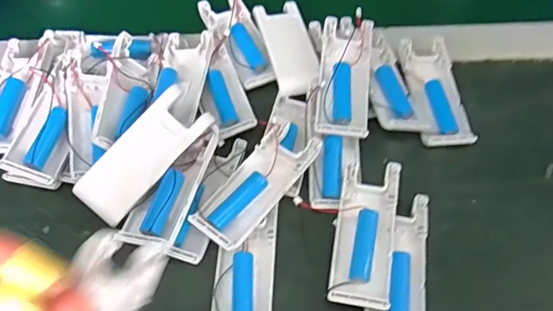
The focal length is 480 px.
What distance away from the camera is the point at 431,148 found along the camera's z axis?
40.0 cm

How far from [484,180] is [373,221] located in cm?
11.0

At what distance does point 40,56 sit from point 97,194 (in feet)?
0.454

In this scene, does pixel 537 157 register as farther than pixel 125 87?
Yes

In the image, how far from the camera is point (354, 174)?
358 millimetres

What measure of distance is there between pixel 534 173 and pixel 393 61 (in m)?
0.145

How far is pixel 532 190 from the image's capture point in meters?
0.381

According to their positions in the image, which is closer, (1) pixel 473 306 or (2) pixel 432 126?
(1) pixel 473 306

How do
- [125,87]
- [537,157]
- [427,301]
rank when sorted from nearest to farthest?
[427,301], [125,87], [537,157]

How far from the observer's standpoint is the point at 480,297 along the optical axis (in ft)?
1.091

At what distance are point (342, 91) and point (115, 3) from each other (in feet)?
1.947

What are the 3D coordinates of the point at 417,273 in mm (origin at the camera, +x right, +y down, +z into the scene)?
(97, 82, 336)

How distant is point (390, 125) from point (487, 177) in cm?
8.6

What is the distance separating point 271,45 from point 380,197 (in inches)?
6.49

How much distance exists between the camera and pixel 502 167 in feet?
1.283

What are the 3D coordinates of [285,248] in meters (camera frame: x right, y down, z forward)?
(0.006, 0.066, 0.342)

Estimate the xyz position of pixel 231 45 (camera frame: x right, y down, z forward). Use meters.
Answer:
(-0.039, -0.094, 0.423)

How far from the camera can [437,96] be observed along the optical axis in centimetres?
41.1

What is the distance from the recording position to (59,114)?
351 mm

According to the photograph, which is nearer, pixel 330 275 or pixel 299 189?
pixel 330 275

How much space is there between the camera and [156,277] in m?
0.225

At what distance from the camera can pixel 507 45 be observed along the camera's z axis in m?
0.462

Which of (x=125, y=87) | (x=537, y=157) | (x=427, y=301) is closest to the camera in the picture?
(x=427, y=301)
